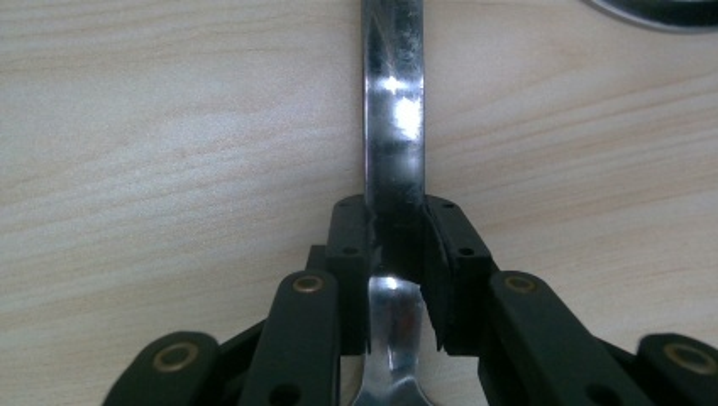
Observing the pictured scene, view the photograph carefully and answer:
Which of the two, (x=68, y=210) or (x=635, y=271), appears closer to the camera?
(x=68, y=210)

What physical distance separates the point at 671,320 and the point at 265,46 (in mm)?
168

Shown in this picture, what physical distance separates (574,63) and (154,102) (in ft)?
0.433

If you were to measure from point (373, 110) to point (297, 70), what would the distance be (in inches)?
1.34

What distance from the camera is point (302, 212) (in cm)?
11.3

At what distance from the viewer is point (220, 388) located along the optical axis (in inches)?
2.30

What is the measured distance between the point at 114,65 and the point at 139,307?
7.1 cm

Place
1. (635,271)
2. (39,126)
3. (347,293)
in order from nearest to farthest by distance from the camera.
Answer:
1. (347,293)
2. (39,126)
3. (635,271)

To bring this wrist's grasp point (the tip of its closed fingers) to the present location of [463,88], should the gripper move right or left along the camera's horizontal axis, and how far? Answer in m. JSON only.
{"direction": "right", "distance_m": 0.023}

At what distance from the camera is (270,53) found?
0.356 ft

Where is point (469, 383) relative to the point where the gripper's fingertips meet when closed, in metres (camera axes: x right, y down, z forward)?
(0.025, 0.049, 0.001)

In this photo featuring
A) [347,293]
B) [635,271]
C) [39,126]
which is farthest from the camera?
[635,271]

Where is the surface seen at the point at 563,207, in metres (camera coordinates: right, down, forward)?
(0.069, 0.001, 0.123)

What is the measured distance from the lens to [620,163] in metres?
0.125

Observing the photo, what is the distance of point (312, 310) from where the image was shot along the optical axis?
0.064 metres

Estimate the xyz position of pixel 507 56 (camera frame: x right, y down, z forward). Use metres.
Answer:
(0.047, -0.047, 0.117)

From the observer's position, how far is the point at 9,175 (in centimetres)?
10.3

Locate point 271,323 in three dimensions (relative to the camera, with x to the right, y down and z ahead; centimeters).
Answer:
(-1.4, 2.0, 6.1)

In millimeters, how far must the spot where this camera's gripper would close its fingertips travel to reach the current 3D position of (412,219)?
21

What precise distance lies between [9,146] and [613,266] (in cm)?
19.2

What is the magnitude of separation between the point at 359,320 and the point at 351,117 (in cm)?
6.1

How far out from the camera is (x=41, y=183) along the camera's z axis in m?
0.104

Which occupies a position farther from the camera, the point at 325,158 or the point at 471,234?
the point at 325,158

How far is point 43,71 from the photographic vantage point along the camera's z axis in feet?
0.334

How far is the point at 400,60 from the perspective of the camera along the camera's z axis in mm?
89

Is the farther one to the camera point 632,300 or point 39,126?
point 632,300

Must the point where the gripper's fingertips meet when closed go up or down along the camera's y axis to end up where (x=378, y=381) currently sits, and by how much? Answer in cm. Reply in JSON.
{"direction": "down", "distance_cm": 3.9}
